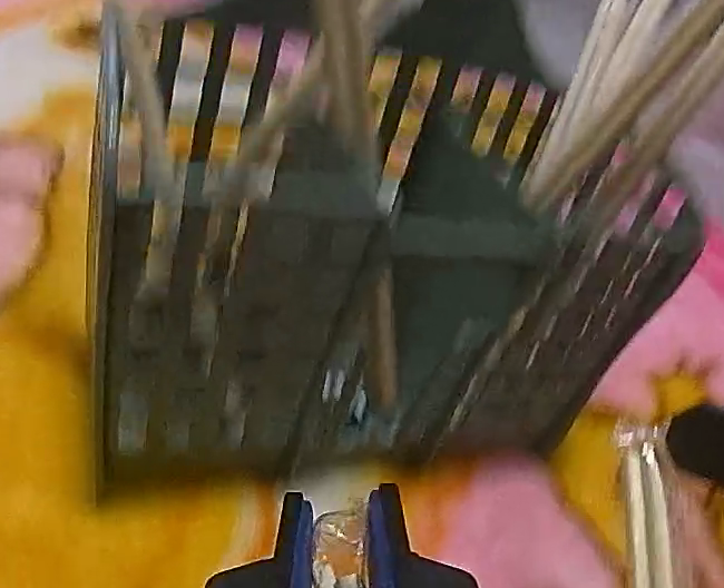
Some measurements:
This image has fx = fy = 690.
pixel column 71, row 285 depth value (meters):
0.248
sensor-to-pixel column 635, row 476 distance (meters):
0.175
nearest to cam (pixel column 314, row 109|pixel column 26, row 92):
pixel column 314, row 109
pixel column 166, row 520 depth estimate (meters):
0.187
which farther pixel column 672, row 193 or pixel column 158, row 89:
pixel column 672, row 193
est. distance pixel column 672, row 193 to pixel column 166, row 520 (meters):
0.190
